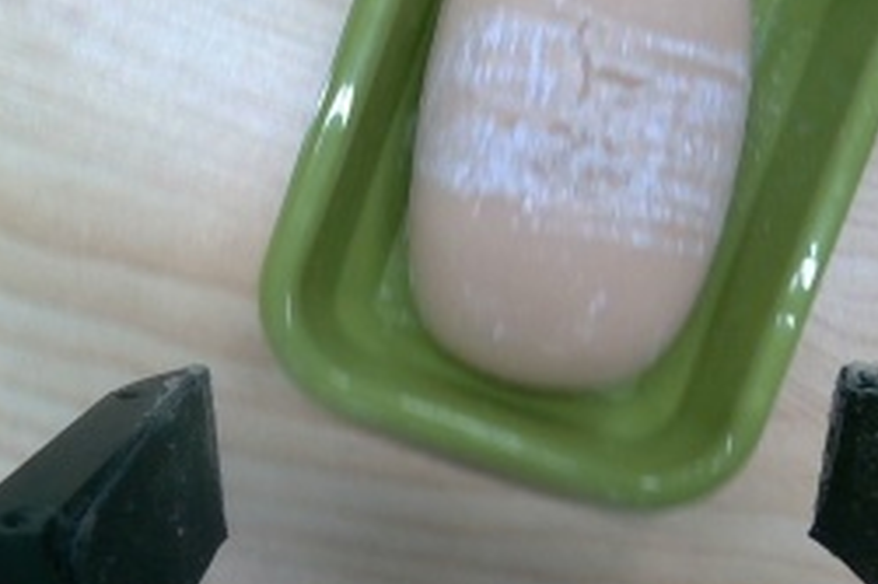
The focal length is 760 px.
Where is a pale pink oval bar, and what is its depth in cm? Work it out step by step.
Location: (578, 159)
Edge pixels: (414, 151), (734, 186)
Size in pixels = sqrt((734 - 414)^2 + (186 - 151)^2) = 322 px
True size: about 5.5 cm
Distance from the camera = focal length * true size / size in pixels = 760 * 5.5 / 322 = 13.0 cm
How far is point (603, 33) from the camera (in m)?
0.124
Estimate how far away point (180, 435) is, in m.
0.087
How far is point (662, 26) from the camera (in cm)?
12.5
